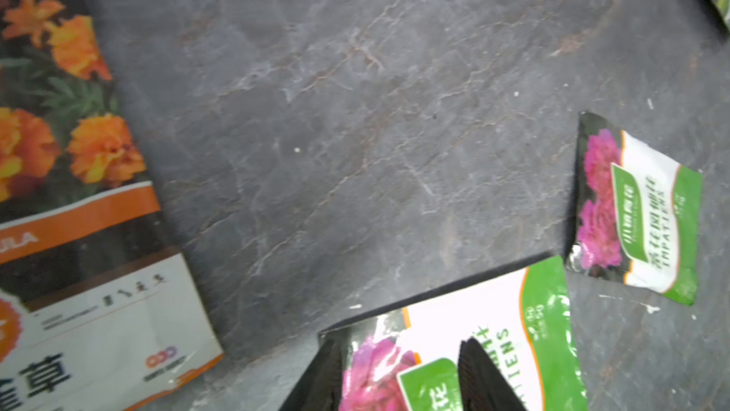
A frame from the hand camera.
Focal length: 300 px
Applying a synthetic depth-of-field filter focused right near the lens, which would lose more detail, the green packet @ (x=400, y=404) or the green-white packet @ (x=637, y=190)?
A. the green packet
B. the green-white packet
B.
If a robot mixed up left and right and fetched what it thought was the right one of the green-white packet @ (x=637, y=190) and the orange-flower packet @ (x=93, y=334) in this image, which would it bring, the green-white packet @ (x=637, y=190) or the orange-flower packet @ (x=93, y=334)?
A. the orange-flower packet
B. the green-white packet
A.
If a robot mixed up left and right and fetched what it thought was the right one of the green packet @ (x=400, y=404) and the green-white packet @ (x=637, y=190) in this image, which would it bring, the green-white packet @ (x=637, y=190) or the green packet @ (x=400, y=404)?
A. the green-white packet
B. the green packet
B.
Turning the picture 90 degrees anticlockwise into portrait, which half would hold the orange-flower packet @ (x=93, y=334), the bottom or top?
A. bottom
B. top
A.
